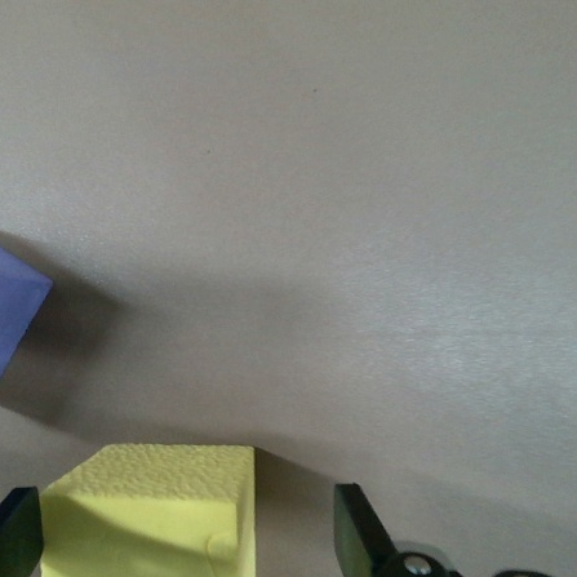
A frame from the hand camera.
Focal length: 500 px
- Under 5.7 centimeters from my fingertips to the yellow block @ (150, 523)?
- yes
